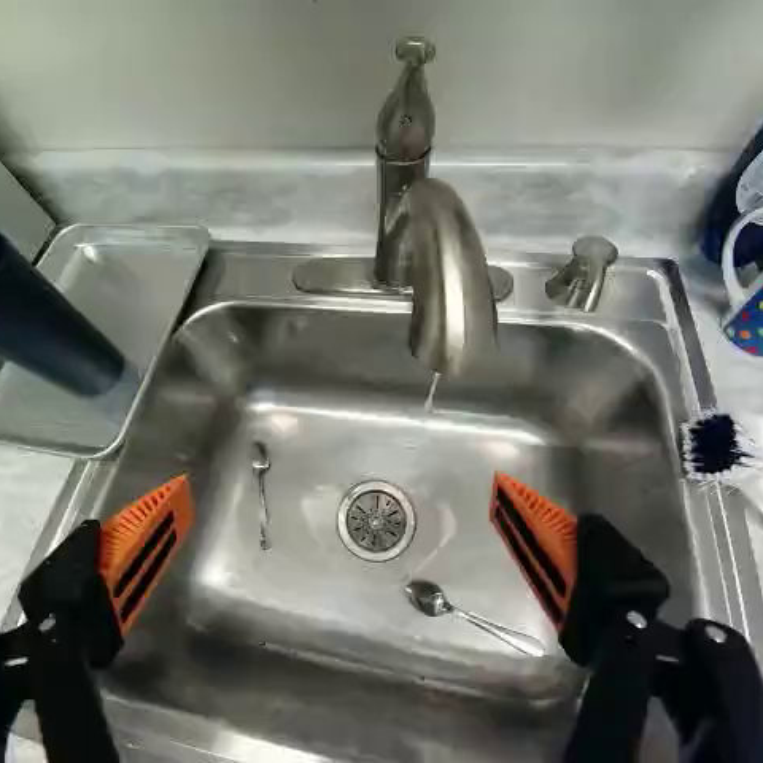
[request] how wide is the drain at x=377, y=512, more than 67 millimetres?
[reply] Yes.
[request] distance the spoon at x=426, y=595 and the faucet at x=429, y=253
(in millimeters) A rough figure will do. Just the number.
[reply] 444
[request] How far away does the drain at x=377, y=512 sit from the point where this was shot in millimeters? A rough figure will do. Just the number.
[reply] 557
